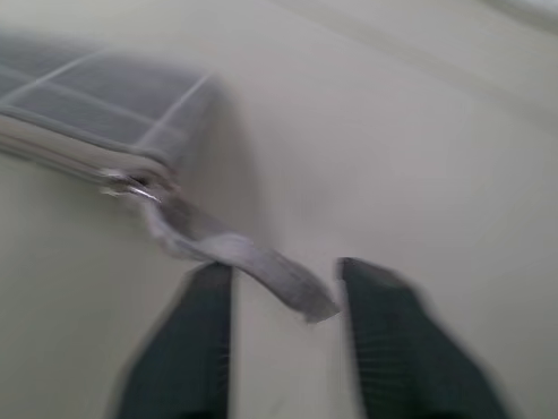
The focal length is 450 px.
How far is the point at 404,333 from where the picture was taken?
2.77 inches

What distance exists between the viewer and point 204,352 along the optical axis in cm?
6.4

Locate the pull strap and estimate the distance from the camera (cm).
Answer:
[241, 263], 8.7 cm

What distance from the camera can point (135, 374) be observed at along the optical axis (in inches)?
2.46

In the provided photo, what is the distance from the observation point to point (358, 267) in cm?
9.4

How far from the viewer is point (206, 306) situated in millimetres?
74

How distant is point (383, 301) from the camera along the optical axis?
0.256ft

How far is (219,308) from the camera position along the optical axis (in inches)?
2.90
